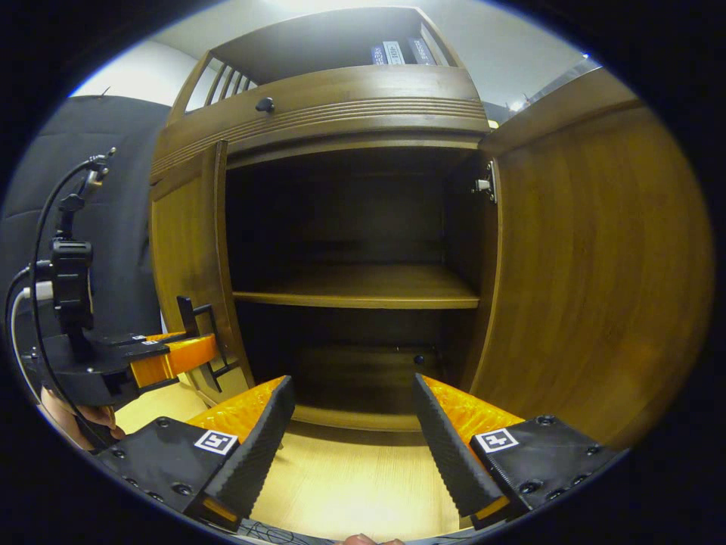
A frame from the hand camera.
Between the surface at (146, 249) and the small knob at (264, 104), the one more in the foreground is the small knob at (264, 104).
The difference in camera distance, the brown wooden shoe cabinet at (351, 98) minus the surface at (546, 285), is three inches.
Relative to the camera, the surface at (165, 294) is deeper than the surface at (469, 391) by two inches.
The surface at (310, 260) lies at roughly twenty-six inches from the camera.
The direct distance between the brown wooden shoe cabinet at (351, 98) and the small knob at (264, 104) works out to five inches.
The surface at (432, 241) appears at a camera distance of twenty-four inches.
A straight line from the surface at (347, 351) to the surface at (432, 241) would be seventeen inches long.
